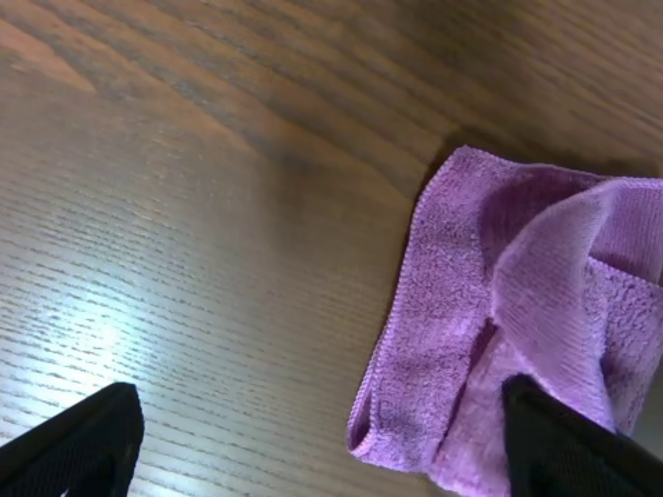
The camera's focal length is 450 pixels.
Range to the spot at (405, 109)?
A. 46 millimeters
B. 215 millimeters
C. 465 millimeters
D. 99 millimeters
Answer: B.
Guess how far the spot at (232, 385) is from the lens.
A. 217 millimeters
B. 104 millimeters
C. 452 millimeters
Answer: A.
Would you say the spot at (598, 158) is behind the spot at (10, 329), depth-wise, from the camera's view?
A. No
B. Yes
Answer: B.
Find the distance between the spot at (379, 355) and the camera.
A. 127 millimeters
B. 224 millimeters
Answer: B.
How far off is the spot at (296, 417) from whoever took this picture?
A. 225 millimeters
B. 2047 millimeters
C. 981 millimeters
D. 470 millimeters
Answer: A.
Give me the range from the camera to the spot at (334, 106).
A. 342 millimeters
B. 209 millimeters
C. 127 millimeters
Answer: B.
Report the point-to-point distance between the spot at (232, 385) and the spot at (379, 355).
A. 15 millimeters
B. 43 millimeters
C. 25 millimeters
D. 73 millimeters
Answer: D.
